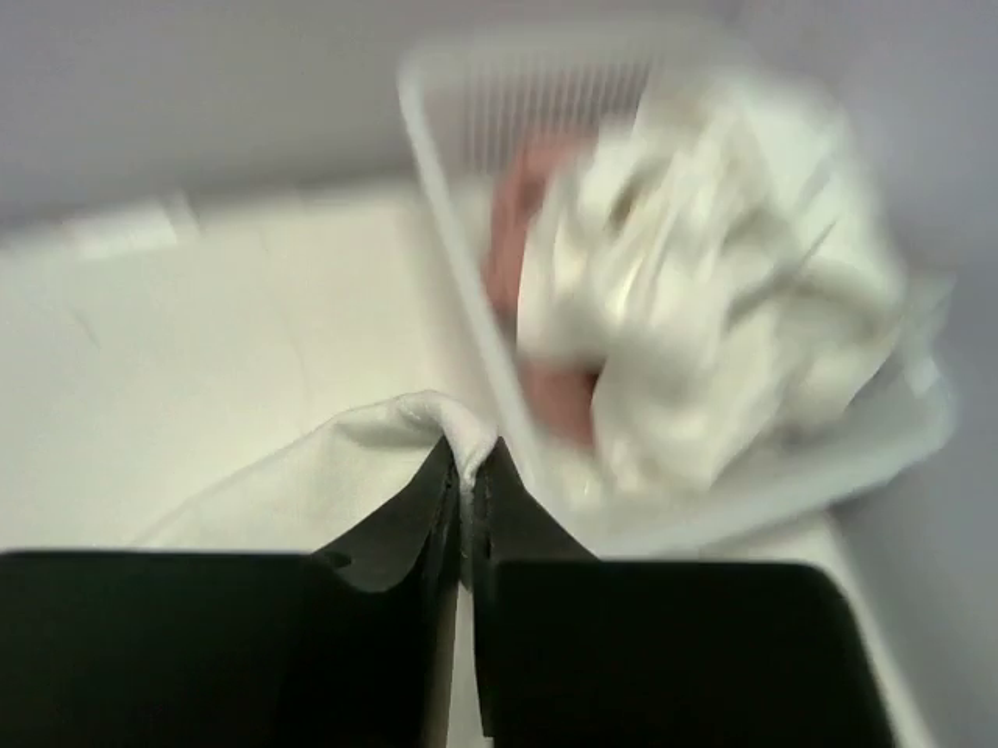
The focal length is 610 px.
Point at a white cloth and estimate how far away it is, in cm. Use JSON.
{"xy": [708, 261], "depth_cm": 31.3}
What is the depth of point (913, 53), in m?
0.342
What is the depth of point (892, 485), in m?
0.415
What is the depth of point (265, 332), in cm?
42.6
